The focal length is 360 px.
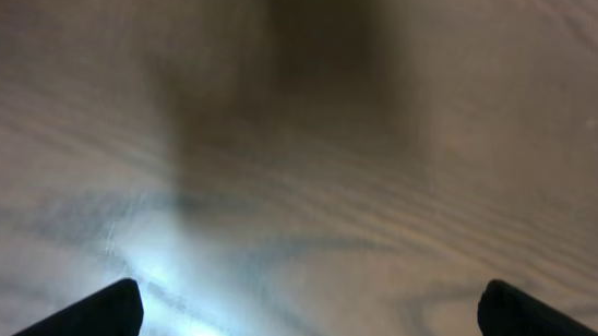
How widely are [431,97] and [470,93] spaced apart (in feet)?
0.098

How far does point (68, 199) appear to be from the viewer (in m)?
0.185

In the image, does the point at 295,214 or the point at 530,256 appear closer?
the point at 295,214

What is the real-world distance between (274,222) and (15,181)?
13.3 cm

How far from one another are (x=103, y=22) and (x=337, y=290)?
199 millimetres

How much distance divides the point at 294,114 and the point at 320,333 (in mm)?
134

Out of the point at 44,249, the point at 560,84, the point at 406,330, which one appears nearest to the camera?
the point at 44,249

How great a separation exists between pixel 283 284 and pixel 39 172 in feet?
0.464

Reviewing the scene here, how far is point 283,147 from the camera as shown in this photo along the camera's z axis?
0.208 metres

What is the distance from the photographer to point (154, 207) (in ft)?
0.635

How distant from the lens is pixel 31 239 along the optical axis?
7.14 inches

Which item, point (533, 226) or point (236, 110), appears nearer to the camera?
point (236, 110)

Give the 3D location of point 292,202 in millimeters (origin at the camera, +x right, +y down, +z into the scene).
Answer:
(-3, 20, 210)

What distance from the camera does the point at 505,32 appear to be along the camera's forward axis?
238mm

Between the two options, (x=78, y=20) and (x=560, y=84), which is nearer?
(x=78, y=20)

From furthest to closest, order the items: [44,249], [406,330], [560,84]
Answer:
1. [560,84]
2. [406,330]
3. [44,249]

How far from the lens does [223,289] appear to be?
202mm

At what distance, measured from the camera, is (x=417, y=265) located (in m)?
0.227

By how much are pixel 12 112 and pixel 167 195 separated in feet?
0.275

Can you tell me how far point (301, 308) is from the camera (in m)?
0.212

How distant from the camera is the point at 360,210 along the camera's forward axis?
219mm

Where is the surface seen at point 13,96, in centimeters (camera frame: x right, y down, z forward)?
(-14.1, -3.5, 17.9)

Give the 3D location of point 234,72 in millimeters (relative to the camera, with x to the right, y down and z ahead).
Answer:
(-36, -54, 201)
